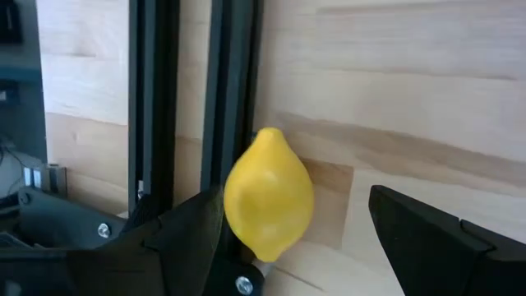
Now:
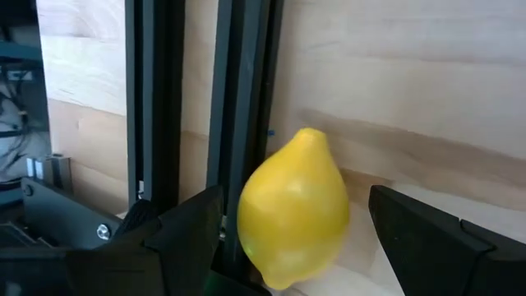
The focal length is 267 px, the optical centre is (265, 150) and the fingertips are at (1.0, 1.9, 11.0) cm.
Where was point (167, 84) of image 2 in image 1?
[163, 96]
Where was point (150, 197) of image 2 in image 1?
[150, 194]
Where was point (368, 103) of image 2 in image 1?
[333, 106]
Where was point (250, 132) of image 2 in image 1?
[237, 135]
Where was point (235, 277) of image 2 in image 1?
[227, 257]
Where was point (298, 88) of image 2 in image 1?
[276, 95]
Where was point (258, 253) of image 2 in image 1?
[245, 232]
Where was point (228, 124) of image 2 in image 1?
[218, 127]
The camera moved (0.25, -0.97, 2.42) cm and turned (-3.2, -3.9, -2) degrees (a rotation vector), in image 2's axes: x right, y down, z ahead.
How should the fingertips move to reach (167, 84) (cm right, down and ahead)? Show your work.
In image 1: (163, 96)
Lens distortion: small
Without the rotation = (163, 96) rotated by (3.2, 3.9, 2) degrees = (184, 79)
Parallax in x = 184 - 167 = 17 px
Pixels from centre = 184 - 265 = -81 px
Depth = (focal length · move right - pixels from centre · move ahead) / parallax = (267 · 0.25 - (-81) · 2.42) / 17 = (66.75 - (-196.02)) / 17 = 262.77 / 17 = 15.5 cm
Right of the camera = (x - centre x) · depth / focal length = (167 - 265) · 15.5 / 267 = -5.7 cm
Down from the camera = (y - centre y) · depth / focal length = (84 - 150) · 15.5 / 267 = -3.8 cm
Offset = (right, down, depth) - fingertips = (-5.7, -3.8, 15.5) - (1.0, 1.9, 11.0) = (-6.7, -5.7, 4.5) cm
Is that point where the fingertips would close? no
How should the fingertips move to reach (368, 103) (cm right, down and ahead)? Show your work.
In image 1: (333, 106)
Lens distortion: small
Without the rotation = (333, 106) rotated by (3.2, 3.9, 2) degrees = (355, 92)
Parallax in x = 355 - 368 = -13 px
Pixels from centre = 355 - 265 = 90 px
Depth = (focal length · move right - pixels from centre · move ahead) / parallax = (267 · 0.25 - 90 · 2.42) / (-13) = (66.75 - 217.8) / (-13) = -151.05 / (-13) = 11.6 cm
Right of the camera = (x - centre x) · depth / focal length = (368 - 265) · 11.6 / 267 = 4.5 cm
Down from the camera = (y - centre y) · depth / focal length = (103 - 150) · 11.6 / 267 = -2.0 cm
Offset = (right, down, depth) - fingertips = (4.5, -2.0, 11.6) - (1.0, 1.9, 11.0) = (3.5, -3.9, 0.6) cm
Is that point where the fingertips would close? no
